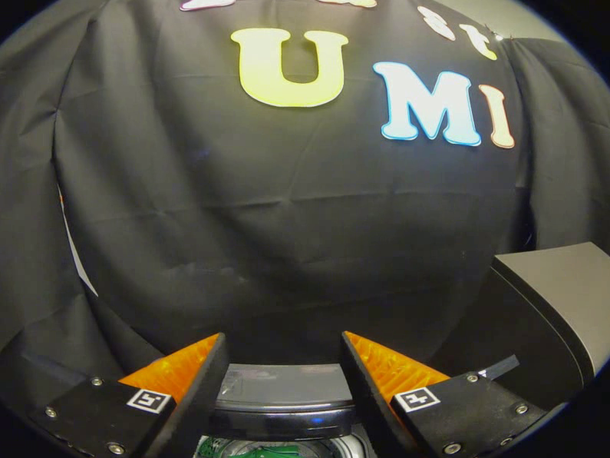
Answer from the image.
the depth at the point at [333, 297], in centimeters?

It's roughly 74.1 cm from the lens.

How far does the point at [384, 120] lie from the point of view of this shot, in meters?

Close to 0.615 m.

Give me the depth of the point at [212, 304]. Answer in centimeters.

63.8 cm or so.

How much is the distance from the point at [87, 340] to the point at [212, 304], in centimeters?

The distance is about 39.6 cm.

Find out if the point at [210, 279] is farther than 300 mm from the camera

Yes.

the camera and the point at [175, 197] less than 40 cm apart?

No.

